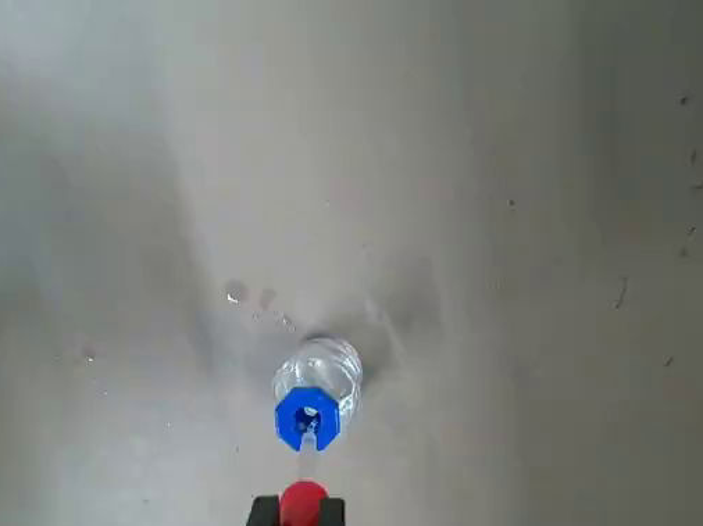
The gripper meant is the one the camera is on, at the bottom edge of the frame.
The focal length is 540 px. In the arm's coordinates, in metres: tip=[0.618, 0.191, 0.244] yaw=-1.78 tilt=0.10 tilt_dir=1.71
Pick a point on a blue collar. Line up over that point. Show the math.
Blue collar: pixel (309, 412)
Where the gripper would land: (343, 387)
Offset right in the image ≈ -0.018 m
Offset up in the image ≈ -0.009 m
Image right, in the arm's axes = (cos(yaw), sin(yaw)) = (cos(-1.78), sin(-1.78)) = (-0.208, -0.978)
Image up, in the arm's axes = (-sin(yaw), cos(yaw)) = (0.978, -0.208)
Move = offset right · image right + offset up · image up = -0.018 · (-0.208, -0.978) + (-0.009) · (0.978, -0.208) = (-0.005, 0.019) m
New position = tip + move = (0.618, 0.191) + (-0.005, 0.019) = (0.613, 0.210) m
Distance to move = √((-0.005)² + 0.019²) = 0.01965 m
Lined up to begin with (within 0.02 m)? 0.01965 < 0.02, so yes
